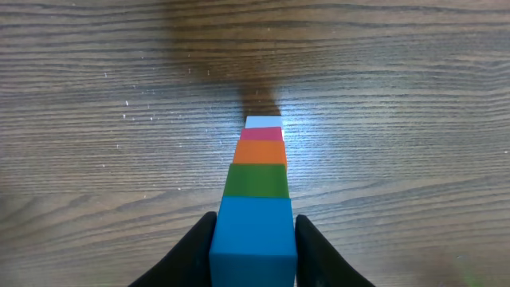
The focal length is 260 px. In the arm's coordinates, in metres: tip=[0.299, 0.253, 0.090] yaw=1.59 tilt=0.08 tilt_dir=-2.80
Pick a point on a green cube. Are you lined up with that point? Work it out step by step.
Green cube: at (255, 179)
Going straight down, the gripper lands at: (254, 226)
Offset right in the image ≈ -0.001 m
Offset up in the image ≈ 0.015 m
Image right, in the arm's axes = (cos(yaw), sin(yaw)) = (cos(1.59), sin(1.59)) = (-0.019, 1.000)
Image up, in the arm's axes = (-sin(yaw), cos(yaw)) = (-1.000, -0.019)
Move = offset right * image right + offset up * image up = -0.001 * (-0.019, 1.000) + 0.015 * (-1.000, -0.019) = (-0.015, -0.001) m
Target = tip + move = (0.299, 0.253) + (-0.015, -0.001) = (0.284, 0.252) m
Distance to move = sqrt((-0.015)^2 + (-0.001)^2) = 0.015 m
Lined up (within 0.02 m)? 0.015 < 0.02, so yes
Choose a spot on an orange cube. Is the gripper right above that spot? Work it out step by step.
Orange cube: at (260, 151)
Going straight down, the gripper lands at: (254, 226)
Offset right in the image ≈ 0.001 m
Offset up in the image ≈ 0.015 m
Image right, in the arm's axes = (cos(yaw), sin(yaw)) = (cos(1.59), sin(1.59)) = (-0.019, 1.000)
Image up, in the arm's axes = (-sin(yaw), cos(yaw)) = (-1.000, -0.019)
Move = offset right * image right + offset up * image up = 0.001 * (-0.019, 1.000) + 0.015 * (-1.000, -0.019) = (-0.015, 0.001) m
Target = tip + move = (0.299, 0.253) + (-0.015, 0.001) = (0.284, 0.254) m
Distance to move = sqrt((-0.015)^2 + 0.001^2) = 0.015 m
Lined up (within 0.02 m)? 0.015 < 0.02, so yes
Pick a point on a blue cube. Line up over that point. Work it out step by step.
Blue cube: at (254, 227)
Going straight down, the gripper lands at: (254, 226)
Offset right in the image ≈ 0.000 m
Offset up in the image ≈ 0.013 m
Image right, in the arm's axes = (cos(yaw), sin(yaw)) = (cos(1.59), sin(1.59)) = (-0.019, 1.000)
Image up, in the arm's axes = (-sin(yaw), cos(yaw)) = (-1.000, -0.019)
Move = offset right * image right + offset up * image up = 0.000 * (-0.019, 1.000) + 0.013 * (-1.000, -0.019) = (-0.013, 0.000) m
Target = tip + move = (0.299, 0.253) + (-0.013, 0.000) = (0.286, 0.253) m
Distance to move = sqrt((-0.013)^2 + 0.000^2) = 0.013 m
Lined up before moving (within 0.02 m)? 0.013 < 0.02, so yes
